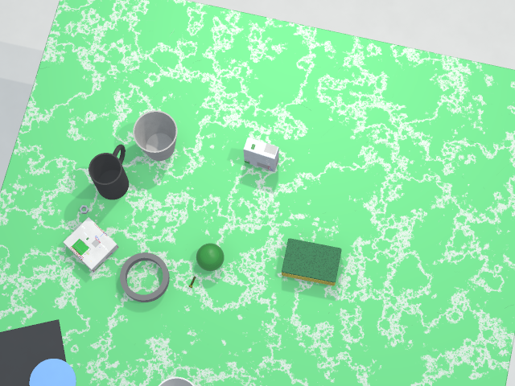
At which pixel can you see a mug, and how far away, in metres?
(109, 174), 2.411 metres

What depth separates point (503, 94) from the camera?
2450mm

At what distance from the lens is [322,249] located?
2.325 metres

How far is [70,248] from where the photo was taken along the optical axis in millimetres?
2343

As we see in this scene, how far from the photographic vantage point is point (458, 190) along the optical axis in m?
2.394

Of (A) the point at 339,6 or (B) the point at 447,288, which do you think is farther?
(A) the point at 339,6

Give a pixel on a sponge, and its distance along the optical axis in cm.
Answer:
(311, 261), 231.8 cm

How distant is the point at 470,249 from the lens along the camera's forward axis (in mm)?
2359

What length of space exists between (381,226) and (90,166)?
1.988 feet

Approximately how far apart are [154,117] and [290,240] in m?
0.376

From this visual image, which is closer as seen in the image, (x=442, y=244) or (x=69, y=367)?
(x=69, y=367)

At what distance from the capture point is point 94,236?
235.0 centimetres

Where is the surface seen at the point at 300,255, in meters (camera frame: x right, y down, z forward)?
(0.087, 0.125, 2.322)

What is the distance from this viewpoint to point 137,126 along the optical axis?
7.707ft

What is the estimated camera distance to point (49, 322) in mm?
2163

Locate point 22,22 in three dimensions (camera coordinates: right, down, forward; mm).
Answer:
(-681, -495, 3340)

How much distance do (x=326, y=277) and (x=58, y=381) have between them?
0.565m

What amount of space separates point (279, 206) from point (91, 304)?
43.4 centimetres

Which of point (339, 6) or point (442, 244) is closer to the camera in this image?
point (442, 244)
